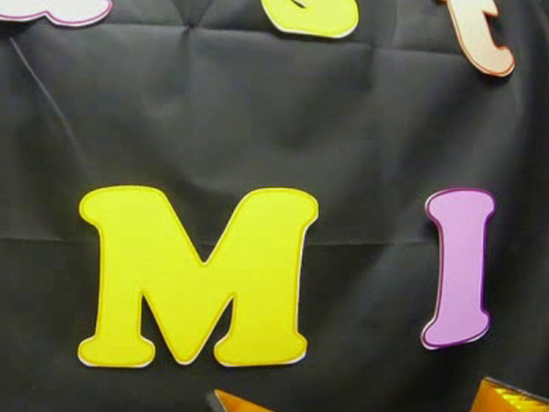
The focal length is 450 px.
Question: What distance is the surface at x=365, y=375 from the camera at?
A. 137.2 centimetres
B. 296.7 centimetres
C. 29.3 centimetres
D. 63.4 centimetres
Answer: D

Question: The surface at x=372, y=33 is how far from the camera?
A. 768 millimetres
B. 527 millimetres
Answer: A

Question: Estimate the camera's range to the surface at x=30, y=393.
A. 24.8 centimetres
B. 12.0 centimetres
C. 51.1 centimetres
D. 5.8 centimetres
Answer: C

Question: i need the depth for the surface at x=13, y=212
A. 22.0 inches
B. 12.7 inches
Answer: A

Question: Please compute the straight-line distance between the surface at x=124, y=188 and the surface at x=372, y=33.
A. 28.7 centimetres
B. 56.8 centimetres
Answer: B

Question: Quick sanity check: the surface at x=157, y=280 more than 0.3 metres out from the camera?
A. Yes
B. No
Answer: A

